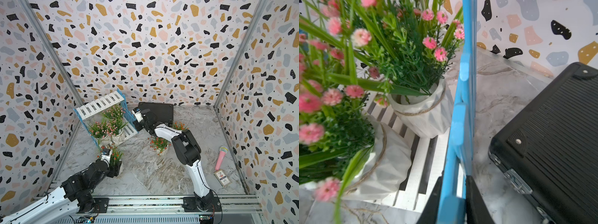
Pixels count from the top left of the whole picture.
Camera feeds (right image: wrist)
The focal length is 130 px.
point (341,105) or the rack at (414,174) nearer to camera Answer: Point (341,105) is closer.
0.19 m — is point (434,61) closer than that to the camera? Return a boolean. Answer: True
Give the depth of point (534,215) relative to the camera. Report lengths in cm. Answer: Approximately 15.4 cm.
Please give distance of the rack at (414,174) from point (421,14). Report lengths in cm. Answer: Estimated: 18.6 cm.
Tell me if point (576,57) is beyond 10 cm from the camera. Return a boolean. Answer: True
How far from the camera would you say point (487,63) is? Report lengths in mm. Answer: I'd estimate 319 mm.
